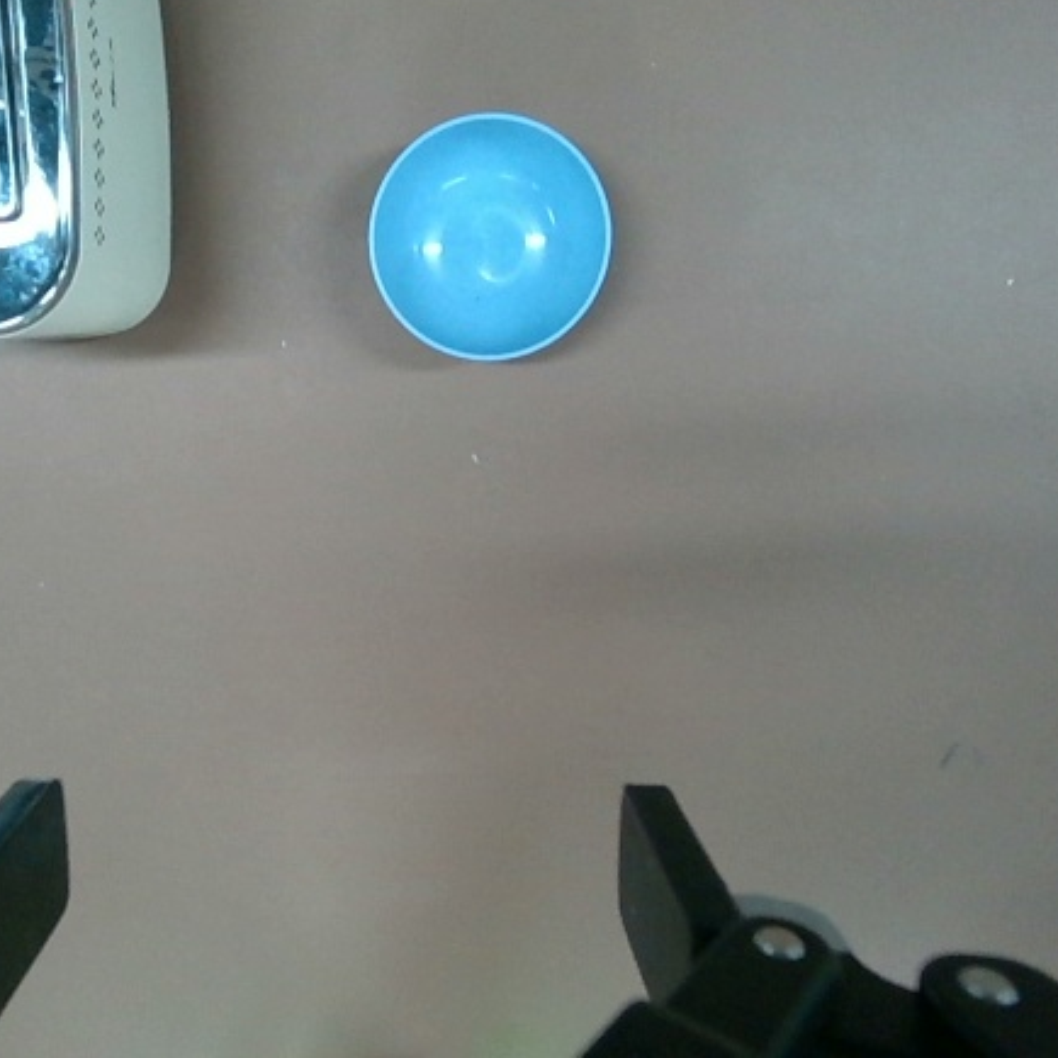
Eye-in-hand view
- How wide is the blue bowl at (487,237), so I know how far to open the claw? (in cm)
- 13.8 centimetres
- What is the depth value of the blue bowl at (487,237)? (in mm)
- 565 millimetres
